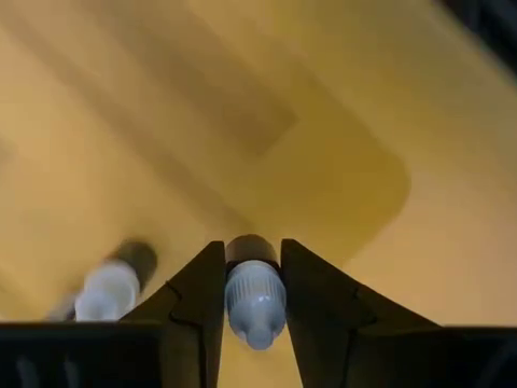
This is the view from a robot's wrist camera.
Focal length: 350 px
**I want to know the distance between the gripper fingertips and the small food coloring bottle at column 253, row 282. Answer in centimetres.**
2.4

